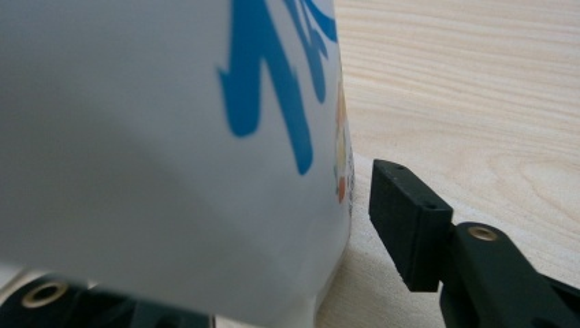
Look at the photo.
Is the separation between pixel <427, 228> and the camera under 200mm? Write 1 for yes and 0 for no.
1
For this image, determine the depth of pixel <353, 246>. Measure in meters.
Maybe 0.132m.
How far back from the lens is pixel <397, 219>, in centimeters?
It's roughly 8.3cm from the lens.
